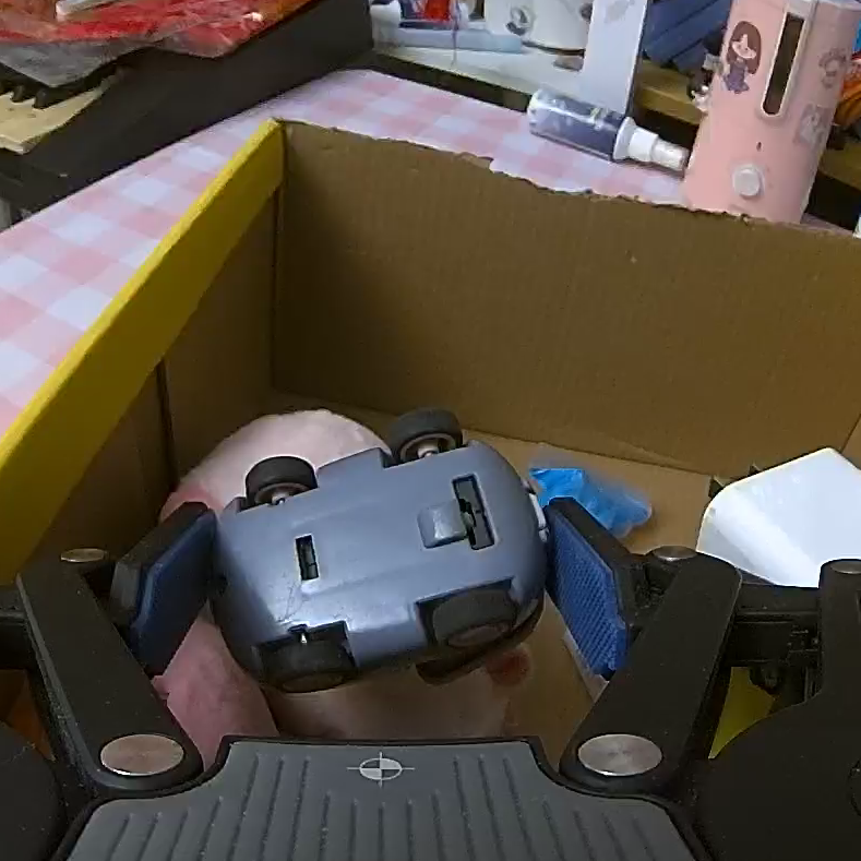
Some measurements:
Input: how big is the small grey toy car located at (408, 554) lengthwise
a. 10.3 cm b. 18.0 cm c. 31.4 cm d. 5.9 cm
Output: d. 5.9 cm
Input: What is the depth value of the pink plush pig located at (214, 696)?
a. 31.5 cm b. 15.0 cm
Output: b. 15.0 cm
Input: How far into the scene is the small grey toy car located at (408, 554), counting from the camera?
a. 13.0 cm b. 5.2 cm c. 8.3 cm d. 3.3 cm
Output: a. 13.0 cm
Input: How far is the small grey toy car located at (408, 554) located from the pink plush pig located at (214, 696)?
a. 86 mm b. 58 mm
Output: b. 58 mm
